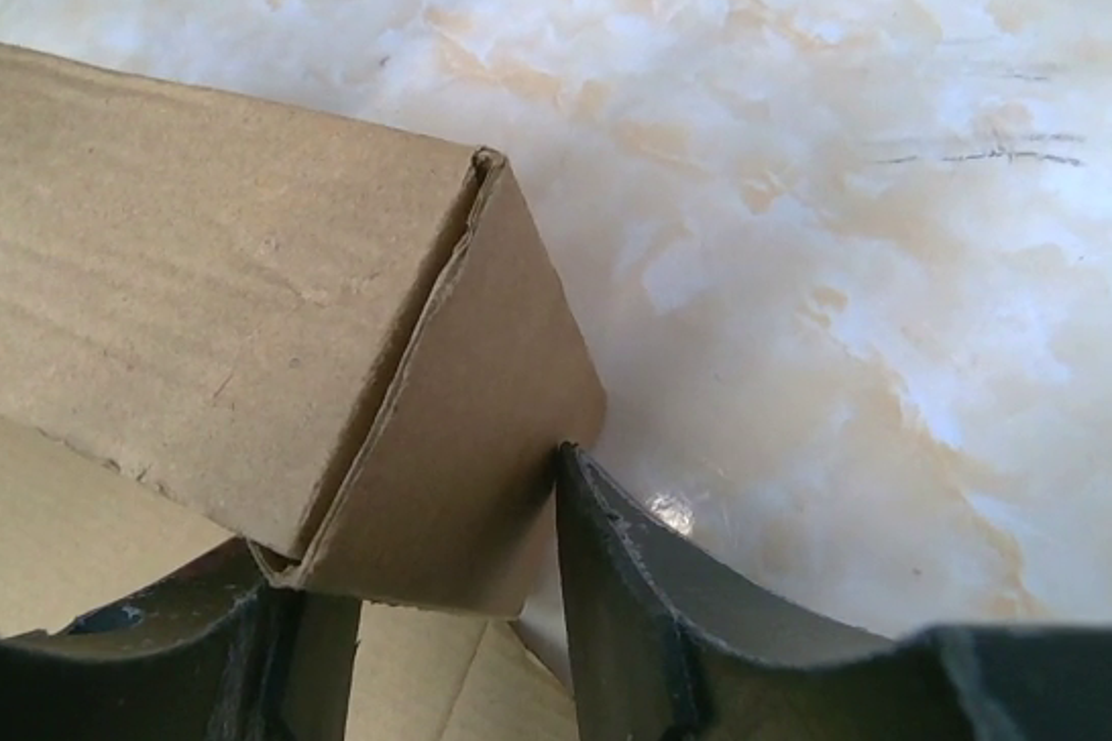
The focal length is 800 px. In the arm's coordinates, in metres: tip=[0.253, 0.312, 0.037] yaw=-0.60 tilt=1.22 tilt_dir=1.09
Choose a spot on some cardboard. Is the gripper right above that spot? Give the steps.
Cardboard: at (288, 322)
Where the gripper would land: (464, 469)
Gap right in the picture ≈ 0.001 m
Gap up in the picture ≈ 0.003 m
Picture right, in the arm's axes = (cos(yaw), sin(yaw)) = (cos(-0.60), sin(-0.60)) = (0.825, -0.565)
Picture up, in the arm's axes = (-sin(yaw), cos(yaw)) = (0.565, 0.825)
Move = gap right × picture right + gap up × picture up = 0.001 × (0.825, -0.565) + 0.003 × (0.565, 0.825) = (0.003, 0.002) m
Goal = tip + move = (0.253, 0.312) + (0.003, 0.002) = (0.256, 0.314) m
Distance to move = √(0.003² + 0.002²) = 0.004 m
Lined up (within 0.02 m)? 0.004 < 0.02, so yes
